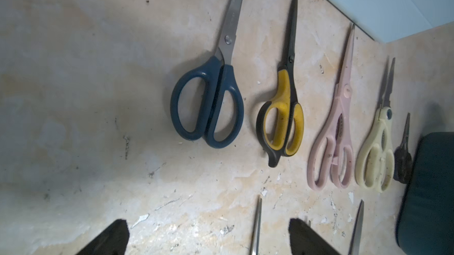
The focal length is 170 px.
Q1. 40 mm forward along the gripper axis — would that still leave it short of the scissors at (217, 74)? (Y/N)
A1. Y.

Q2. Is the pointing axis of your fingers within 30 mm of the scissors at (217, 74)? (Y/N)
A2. N.

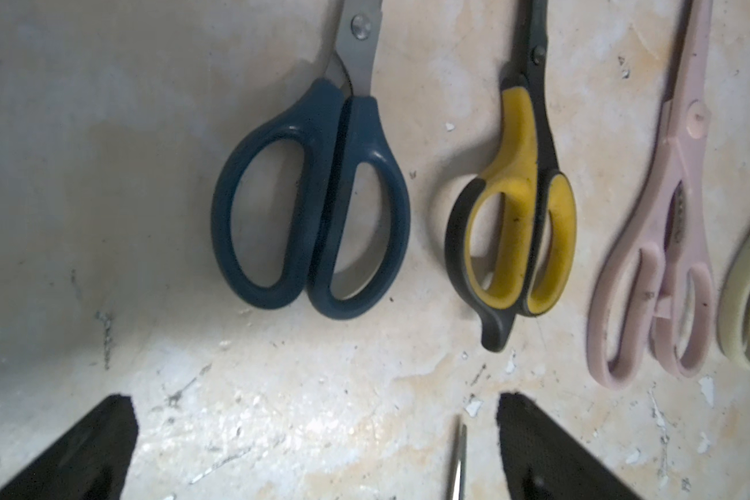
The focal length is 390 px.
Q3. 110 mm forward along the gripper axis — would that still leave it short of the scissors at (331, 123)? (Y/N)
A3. N.

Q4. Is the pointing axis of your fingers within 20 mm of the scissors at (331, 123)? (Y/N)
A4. N.

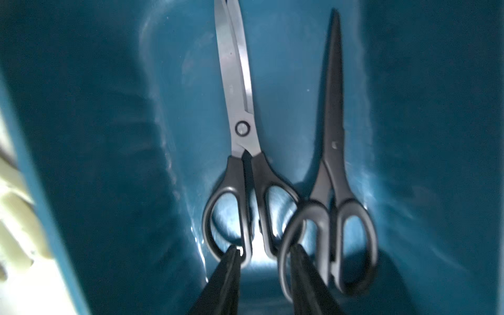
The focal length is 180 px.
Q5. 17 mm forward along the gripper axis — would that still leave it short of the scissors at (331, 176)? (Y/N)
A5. Y.

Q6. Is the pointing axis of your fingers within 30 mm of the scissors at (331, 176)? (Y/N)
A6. N.

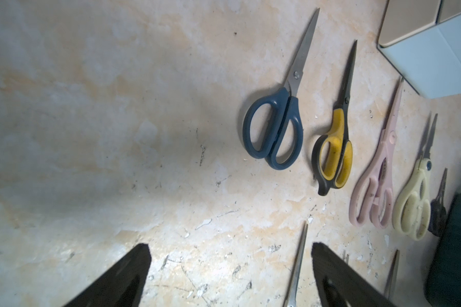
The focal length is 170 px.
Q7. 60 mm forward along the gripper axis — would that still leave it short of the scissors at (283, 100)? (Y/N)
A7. Y.

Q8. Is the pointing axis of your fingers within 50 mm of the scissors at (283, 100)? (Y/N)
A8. N.

